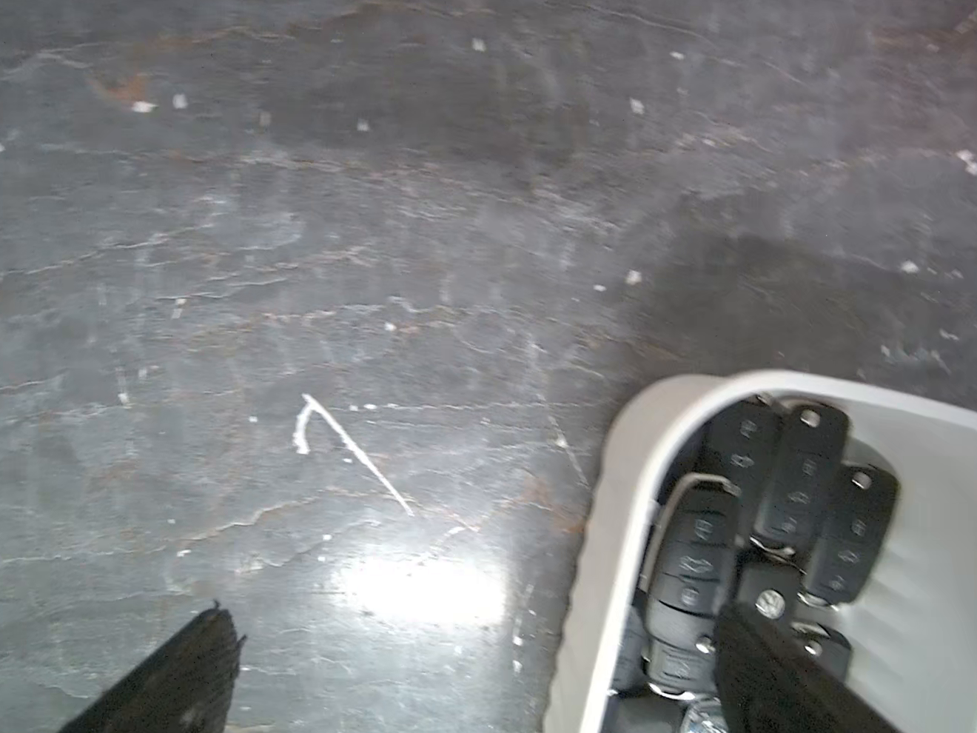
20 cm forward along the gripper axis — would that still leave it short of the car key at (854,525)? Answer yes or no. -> No.
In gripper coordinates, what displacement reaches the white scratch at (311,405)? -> Left: 7.2 cm, down: 2.8 cm, forward: 12.5 cm.
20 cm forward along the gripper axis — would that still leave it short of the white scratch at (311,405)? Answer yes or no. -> No.
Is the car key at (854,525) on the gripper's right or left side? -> Right.
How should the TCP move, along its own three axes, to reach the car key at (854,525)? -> Right: 17.5 cm, down: 7.9 cm, forward: 11.0 cm.
